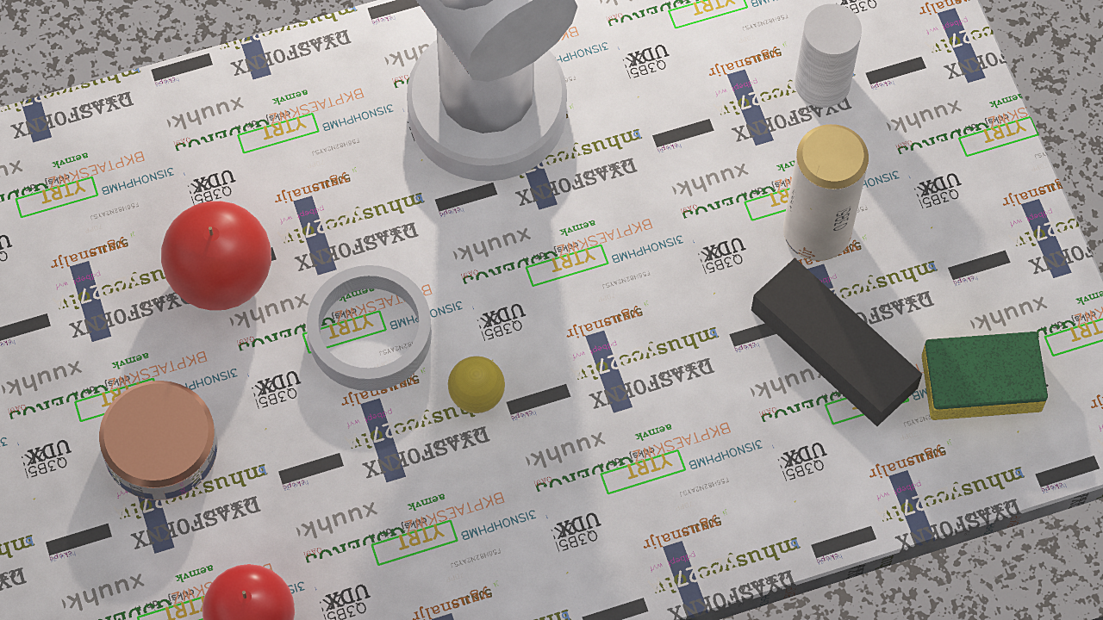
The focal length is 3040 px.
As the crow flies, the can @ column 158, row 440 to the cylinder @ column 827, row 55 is 0.6 m.
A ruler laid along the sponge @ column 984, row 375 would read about 0.1 m.
